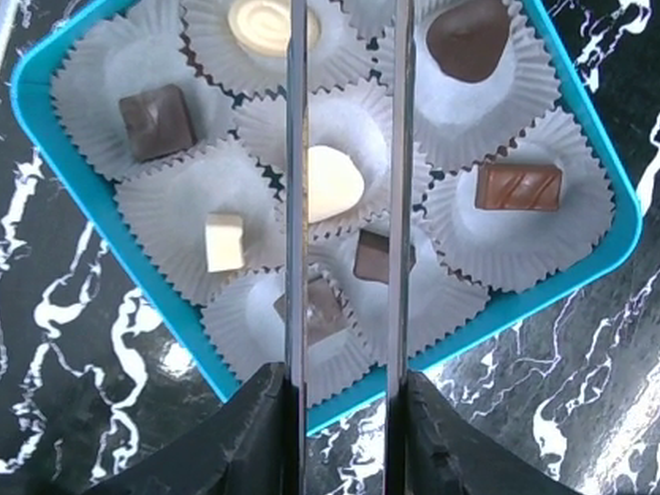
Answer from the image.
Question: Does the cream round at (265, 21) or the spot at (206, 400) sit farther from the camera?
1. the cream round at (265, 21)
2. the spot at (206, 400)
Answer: 2.

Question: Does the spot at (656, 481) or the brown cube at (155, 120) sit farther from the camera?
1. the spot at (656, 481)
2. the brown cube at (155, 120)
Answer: 1.

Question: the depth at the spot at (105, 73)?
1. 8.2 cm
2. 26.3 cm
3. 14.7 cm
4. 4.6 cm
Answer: 2.

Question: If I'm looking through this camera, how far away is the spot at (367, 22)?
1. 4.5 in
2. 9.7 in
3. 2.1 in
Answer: 2.

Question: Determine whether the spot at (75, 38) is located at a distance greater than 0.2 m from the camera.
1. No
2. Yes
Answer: 2.

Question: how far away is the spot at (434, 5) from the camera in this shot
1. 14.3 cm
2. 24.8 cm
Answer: 2.

